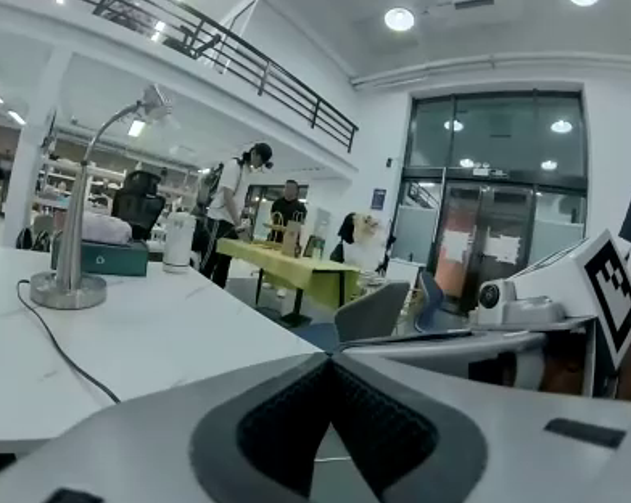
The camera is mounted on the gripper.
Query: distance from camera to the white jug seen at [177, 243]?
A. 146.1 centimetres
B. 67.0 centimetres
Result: B
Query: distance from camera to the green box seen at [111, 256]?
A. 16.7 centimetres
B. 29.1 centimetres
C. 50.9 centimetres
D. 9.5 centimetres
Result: C
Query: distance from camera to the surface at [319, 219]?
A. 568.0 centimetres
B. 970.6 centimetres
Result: A
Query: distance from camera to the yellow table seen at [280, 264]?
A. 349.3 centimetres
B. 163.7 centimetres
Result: B
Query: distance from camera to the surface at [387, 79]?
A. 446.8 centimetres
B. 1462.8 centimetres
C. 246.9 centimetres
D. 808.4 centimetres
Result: A
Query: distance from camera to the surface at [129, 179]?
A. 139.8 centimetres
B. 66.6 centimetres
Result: A
